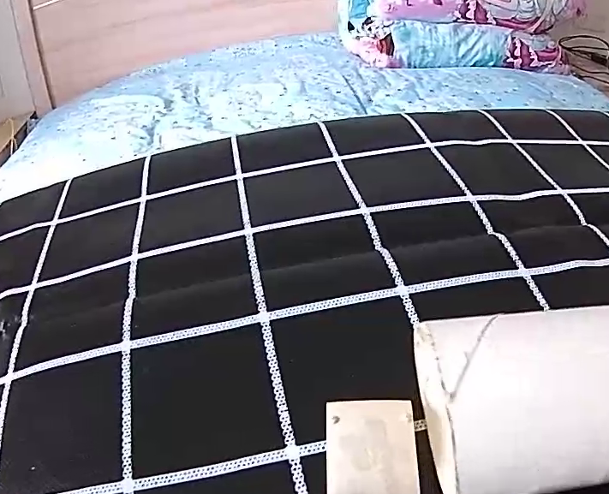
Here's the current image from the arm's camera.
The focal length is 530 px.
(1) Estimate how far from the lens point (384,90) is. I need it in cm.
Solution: The camera is 118.2 centimeters from point (384,90).
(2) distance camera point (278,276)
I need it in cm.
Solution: Somewhere near 19.0 centimeters.
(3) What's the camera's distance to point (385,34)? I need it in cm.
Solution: Looks like 132.3 centimeters.
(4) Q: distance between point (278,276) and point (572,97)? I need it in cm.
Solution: About 129.3 centimeters, straight-line.
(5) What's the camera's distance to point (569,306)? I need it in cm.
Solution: It's about 17.0 centimeters away.
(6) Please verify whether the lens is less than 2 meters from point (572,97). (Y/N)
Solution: Y
